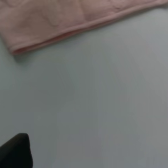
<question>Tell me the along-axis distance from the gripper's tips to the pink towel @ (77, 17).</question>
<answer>7.3 inches</answer>
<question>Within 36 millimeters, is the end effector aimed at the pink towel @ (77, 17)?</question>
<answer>no</answer>
